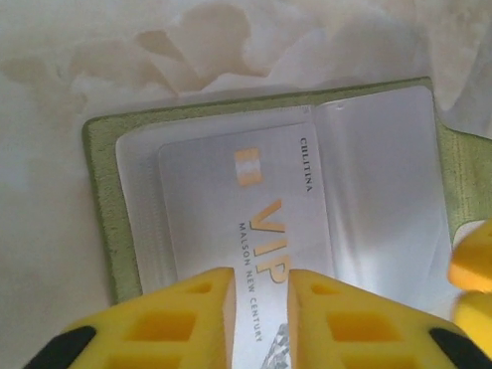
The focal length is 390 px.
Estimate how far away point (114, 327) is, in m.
0.064
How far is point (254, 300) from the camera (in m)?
0.123
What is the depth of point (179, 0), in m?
0.123
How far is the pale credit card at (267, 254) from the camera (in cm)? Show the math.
Actual size ≈ 5.3 cm
Endpoints: (177, 268), (329, 246)
Size in the image = √((329 - 177)² + (268 - 246)²) = 154 px
Depth = focal length · actual size / size in the image = 390 · 5.3 / 154 = 13.4 cm
